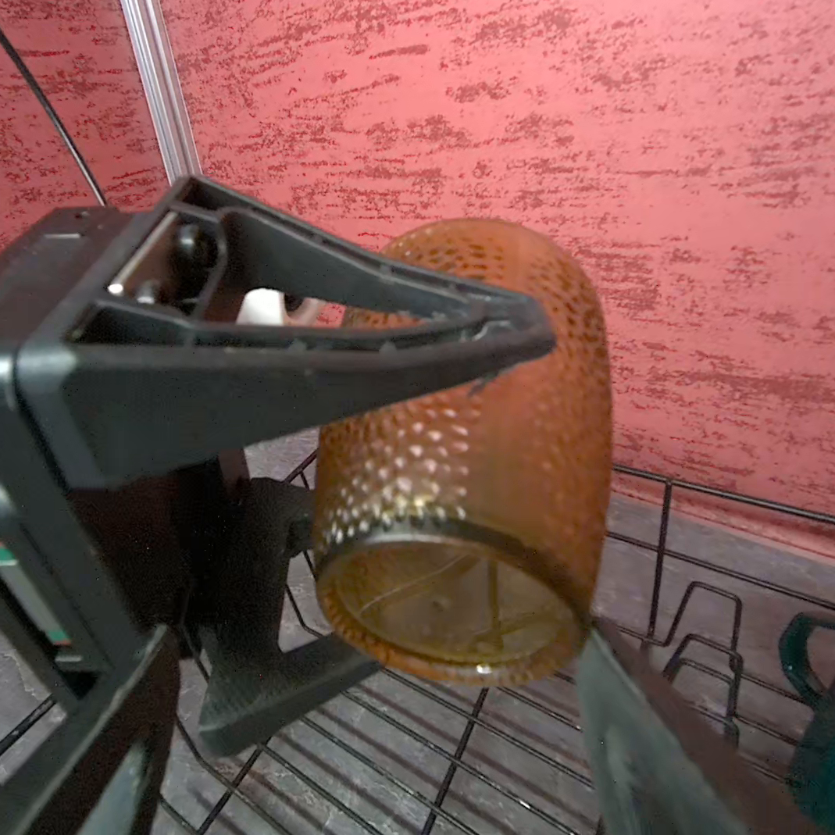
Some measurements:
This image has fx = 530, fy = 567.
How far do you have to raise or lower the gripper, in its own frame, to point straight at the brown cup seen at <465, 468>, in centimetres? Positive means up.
3.2
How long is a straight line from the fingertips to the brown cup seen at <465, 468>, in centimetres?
3.8
